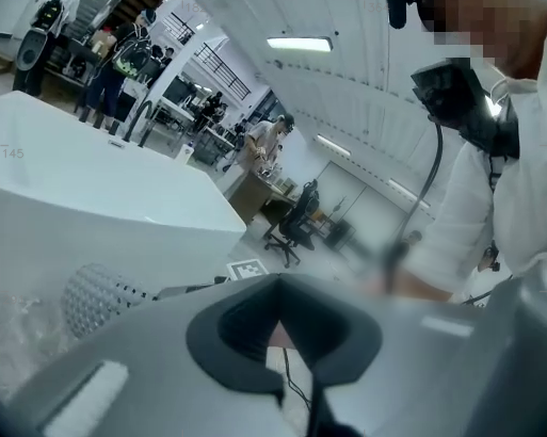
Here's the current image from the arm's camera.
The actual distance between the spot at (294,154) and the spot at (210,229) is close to 4.54 metres.
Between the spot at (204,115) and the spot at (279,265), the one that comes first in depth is the spot at (279,265).
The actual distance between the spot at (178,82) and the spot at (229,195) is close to 2.67 metres.
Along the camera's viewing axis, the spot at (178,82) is 2.26 metres out.
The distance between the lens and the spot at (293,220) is 2.23 metres.
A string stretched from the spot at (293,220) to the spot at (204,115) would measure 3.81 metres.
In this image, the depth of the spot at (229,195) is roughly 2.14 metres.
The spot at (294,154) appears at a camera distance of 4.66 metres.
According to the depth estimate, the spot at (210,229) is 0.73 metres from the camera.
